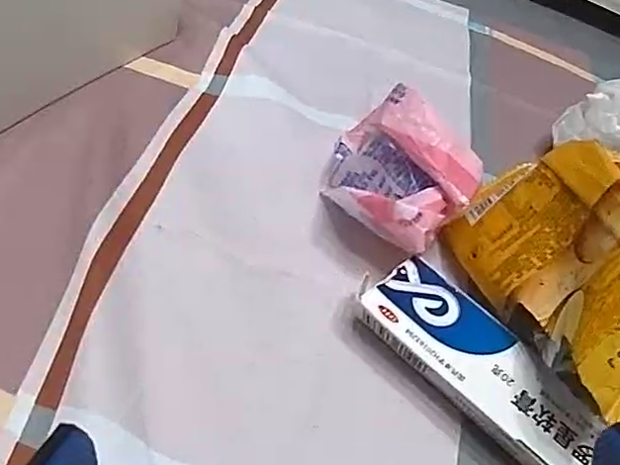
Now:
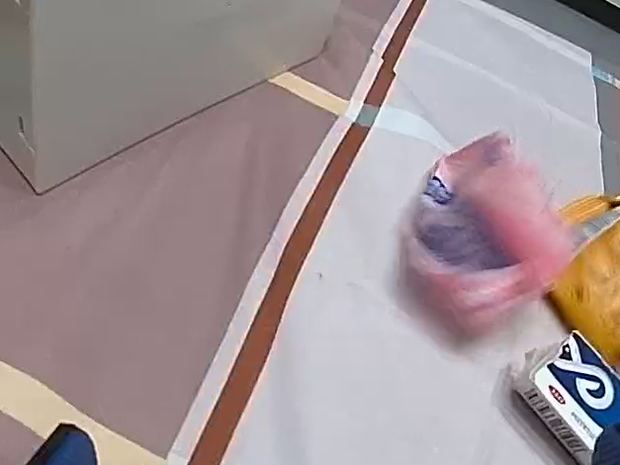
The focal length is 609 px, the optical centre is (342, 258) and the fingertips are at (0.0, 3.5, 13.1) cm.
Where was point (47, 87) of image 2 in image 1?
out of view
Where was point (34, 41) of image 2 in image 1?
out of view
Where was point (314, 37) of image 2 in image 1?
[164, 20]
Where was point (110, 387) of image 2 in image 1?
out of view
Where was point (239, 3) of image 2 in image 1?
out of view
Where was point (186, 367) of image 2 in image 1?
[32, 316]
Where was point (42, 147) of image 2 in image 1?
out of view
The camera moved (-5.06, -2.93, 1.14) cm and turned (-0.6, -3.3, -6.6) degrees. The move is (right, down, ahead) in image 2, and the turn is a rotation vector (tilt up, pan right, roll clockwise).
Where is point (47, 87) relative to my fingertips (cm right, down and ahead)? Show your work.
Same point in image 1: out of view, so can't triangulate
Estimated depth ≈ 17.8 cm
Right of the camera ≈ -9.7 cm
Down from the camera ≈ -5.6 cm
Offset = (right, down, depth) − fingertips = (-9.7, -5.6, 17.8) − (0.0, 3.5, 13.1) = (-9.7, -9.1, 4.7) cm
Would the fingertips close on that exact spot? no
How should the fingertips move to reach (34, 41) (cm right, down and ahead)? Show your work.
Same point in image 1: out of view, so can't triangulate
Estimated depth ≈ 15.9 cm
Right of the camera ≈ -9.3 cm
Down from the camera ≈ -6.6 cm
Offset = (right, down, depth) − fingertips = (-9.3, -6.6, 15.9) − (0.0, 3.5, 13.1) = (-9.3, -10.1, 2.8) cm
Would the fingertips close on that exact spot? no
